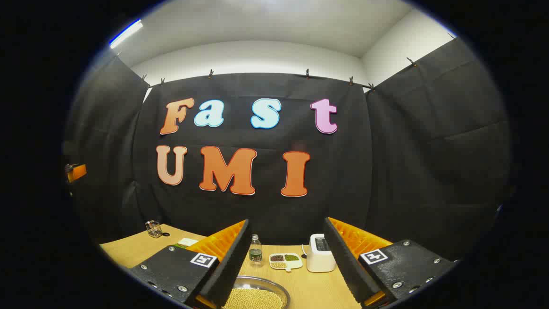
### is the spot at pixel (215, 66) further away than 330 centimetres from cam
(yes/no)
no

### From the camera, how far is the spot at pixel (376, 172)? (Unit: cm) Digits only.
84.4

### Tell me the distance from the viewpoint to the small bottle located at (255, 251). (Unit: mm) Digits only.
504

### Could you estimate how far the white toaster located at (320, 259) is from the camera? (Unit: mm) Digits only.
440

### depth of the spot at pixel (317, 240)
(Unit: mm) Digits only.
549

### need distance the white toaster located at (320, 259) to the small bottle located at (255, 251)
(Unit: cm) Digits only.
26.6

